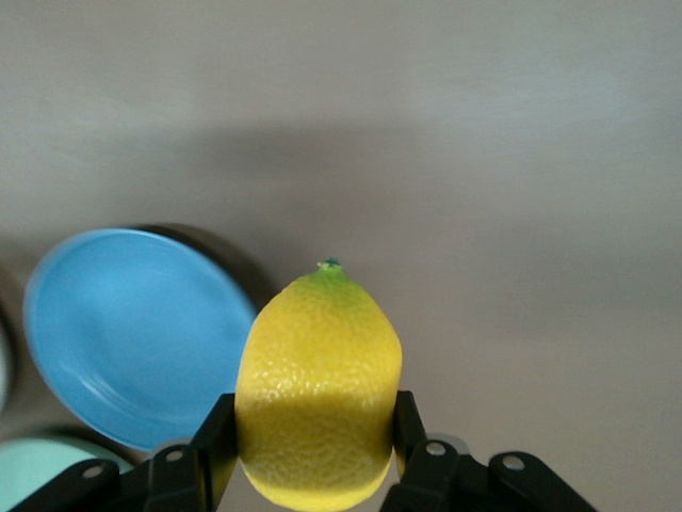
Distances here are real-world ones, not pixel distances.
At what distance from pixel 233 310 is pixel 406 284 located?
131 millimetres

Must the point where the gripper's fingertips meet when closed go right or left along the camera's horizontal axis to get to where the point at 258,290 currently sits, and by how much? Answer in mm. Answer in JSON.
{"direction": "left", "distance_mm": 56}

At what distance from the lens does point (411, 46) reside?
0.26 m

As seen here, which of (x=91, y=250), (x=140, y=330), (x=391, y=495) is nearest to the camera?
(x=391, y=495)

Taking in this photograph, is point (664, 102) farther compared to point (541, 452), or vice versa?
point (541, 452)

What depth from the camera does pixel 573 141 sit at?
10.30 inches

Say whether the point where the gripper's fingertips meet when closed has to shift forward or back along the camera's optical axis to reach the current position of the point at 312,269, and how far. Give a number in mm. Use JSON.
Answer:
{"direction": "forward", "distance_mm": 148}

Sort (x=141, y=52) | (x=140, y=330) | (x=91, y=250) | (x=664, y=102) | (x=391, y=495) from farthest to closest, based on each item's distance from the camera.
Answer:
(x=140, y=330) > (x=91, y=250) > (x=141, y=52) > (x=664, y=102) > (x=391, y=495)

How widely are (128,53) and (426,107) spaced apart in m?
0.21

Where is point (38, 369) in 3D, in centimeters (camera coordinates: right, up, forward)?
(-28.0, -10.3, 37.5)

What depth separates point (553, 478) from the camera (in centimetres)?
9.9

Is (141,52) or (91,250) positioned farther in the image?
(91,250)

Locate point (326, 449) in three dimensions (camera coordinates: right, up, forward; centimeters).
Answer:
(-0.6, -6.4, 13.6)

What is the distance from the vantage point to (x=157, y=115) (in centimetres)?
29.4

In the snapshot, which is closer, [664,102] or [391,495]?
[391,495]

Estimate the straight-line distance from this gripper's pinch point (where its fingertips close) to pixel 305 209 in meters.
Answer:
0.17

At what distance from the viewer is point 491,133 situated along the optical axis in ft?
0.88

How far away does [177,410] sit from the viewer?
353mm

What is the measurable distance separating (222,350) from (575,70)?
1.033 feet

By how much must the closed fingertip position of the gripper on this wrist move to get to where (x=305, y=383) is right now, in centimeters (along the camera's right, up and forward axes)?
(-0.2, 1.8, -2.7)

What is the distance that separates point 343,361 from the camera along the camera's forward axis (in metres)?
0.14

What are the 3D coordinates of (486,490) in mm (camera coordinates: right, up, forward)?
(36, -59, 103)

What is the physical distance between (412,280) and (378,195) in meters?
0.07

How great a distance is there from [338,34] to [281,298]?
190 mm

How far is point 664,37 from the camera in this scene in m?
0.24

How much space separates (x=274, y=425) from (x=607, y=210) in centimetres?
25.4

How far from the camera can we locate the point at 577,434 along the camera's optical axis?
320 millimetres
